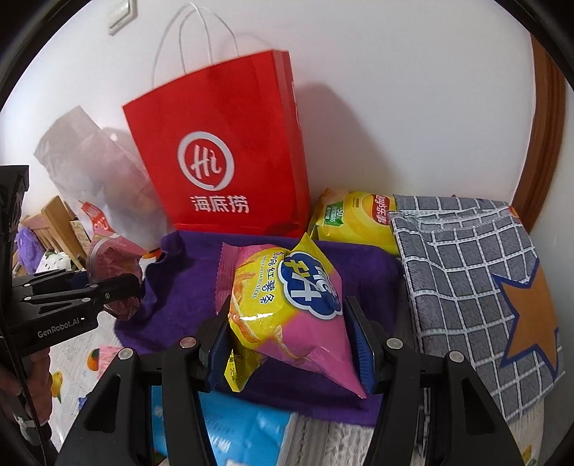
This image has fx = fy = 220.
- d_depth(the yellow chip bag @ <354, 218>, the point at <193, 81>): 13 cm
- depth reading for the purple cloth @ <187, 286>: 30 cm
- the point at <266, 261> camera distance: 10 cm
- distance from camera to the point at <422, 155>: 30 cm
